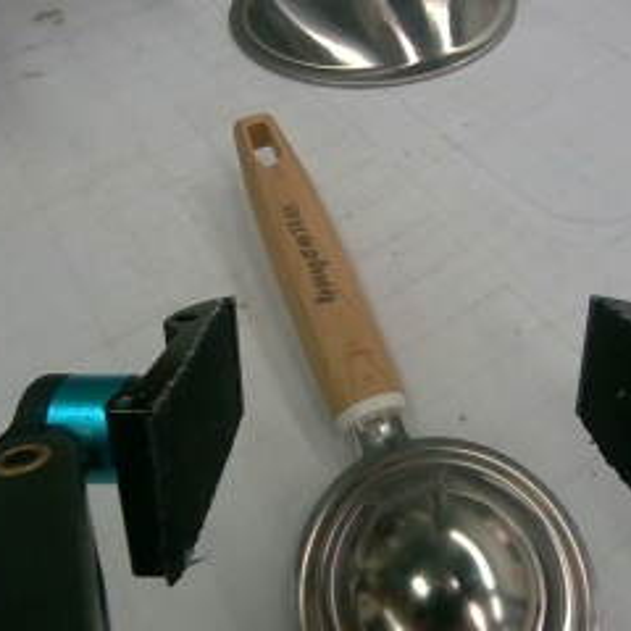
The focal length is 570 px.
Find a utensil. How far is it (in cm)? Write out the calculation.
Position in the image: (337, 43)
Endpoints: (240, 42), (495, 42)
Apparent size = 495 - 240 = 255 px
Actual size ≈ 12.3 cm
Depth = focal length × actual size / apparent size = 570 × 12.3 / 255 = 27.5 cm
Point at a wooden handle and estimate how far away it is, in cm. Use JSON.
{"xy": [337, 332], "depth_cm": 16.0}
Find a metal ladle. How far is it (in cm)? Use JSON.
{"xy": [443, 548], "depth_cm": 13.8}
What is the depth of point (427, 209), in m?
0.21
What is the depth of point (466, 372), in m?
0.17
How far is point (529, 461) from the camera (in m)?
0.16
